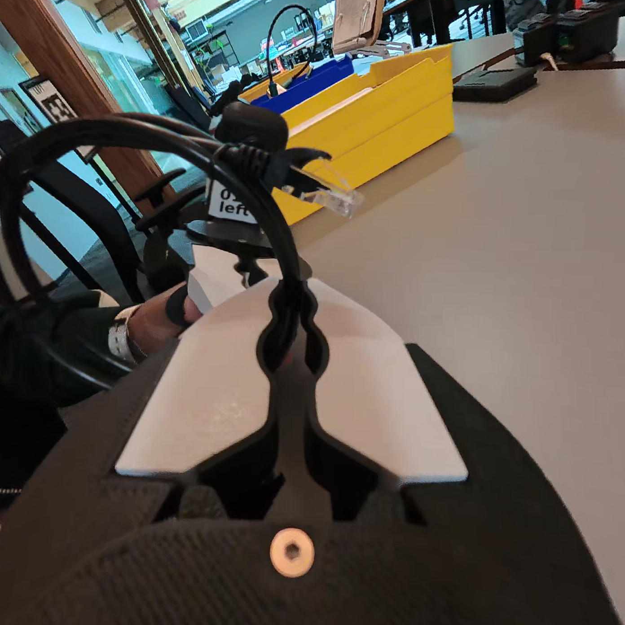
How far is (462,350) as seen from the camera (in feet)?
0.764

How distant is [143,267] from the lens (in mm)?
1232

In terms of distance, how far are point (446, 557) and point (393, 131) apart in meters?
0.500

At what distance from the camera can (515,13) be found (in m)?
2.787

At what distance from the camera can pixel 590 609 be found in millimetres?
52

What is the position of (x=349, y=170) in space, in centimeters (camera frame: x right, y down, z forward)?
(4.7, -18.8, 47.3)

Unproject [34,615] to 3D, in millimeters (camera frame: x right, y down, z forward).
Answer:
(-34, 37, 43)

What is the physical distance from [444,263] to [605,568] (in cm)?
21.2

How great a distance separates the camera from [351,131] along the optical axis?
0.443m

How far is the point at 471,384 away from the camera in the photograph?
0.214 m

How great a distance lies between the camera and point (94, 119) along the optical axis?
98mm

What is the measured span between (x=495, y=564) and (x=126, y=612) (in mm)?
51

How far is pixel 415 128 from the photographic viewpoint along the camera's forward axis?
0.473 meters

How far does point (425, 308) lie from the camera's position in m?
0.273

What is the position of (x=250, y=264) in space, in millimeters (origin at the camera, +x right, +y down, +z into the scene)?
(-39, -31, 219)
